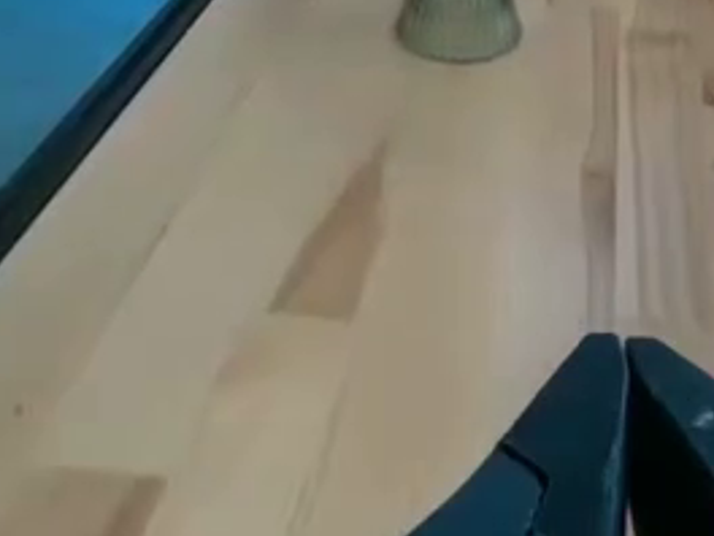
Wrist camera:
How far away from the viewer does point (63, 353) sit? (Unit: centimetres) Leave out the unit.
32.0
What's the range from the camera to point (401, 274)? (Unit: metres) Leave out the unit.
0.336
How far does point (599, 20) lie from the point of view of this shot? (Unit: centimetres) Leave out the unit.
47.7
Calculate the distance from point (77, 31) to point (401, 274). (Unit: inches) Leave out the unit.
9.9
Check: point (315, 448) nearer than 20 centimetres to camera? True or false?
false
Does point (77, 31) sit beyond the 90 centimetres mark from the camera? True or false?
false
